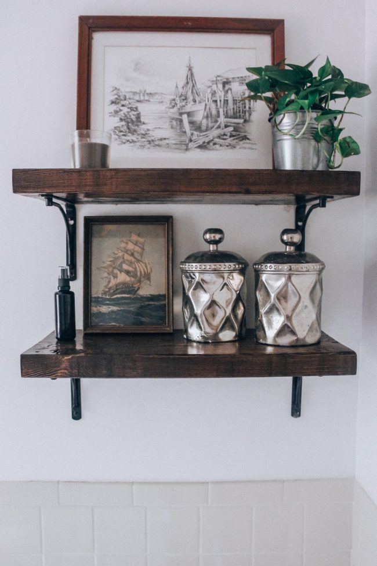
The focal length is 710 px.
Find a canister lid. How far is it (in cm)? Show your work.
Position in the image: (289, 256)
Edges: (255, 262), (320, 259)
Span in pixels = √((320 − 255)² + (262 − 259)²) = 65 px
Actual span ≈ 13.1 cm
Distance from the camera = focal length × actual span / span in pixels = 710 × 13.1 / 65 = 143.1 cm
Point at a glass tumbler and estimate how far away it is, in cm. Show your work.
Position in the image: (90, 148)
Edges: (71, 145), (109, 151)
Span in pixels = √((109 − 71)² + (151 − 145)²) = 38 px
Actual span ≈ 7.8 cm
Distance from the camera = focal length × actual span / span in pixels = 710 × 7.8 / 38 = 145.7 cm
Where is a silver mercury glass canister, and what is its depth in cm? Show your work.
Position in the image: (288, 295)
Edges: (287, 345), (289, 229)
Span in pixels = √((289 − 287)² + (345 − 229)²) = 116 px
Actual span ≈ 23.3 cm
Distance from the camera = focal length × actual span / span in pixels = 710 × 23.3 / 116 = 142.6 cm
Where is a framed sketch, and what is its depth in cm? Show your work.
Position in the image: (177, 89)
Edges: (78, 75), (263, 104)
Span in pixels = √((263 − 78)² + (104 − 75)²) = 187 px
Actual span ≈ 41.0 cm
Distance from the camera = focal length × actual span / span in pixels = 710 × 41.0 / 187 = 155.7 cm
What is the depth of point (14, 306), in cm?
161.3
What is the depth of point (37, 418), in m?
1.627
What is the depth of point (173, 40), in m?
1.558
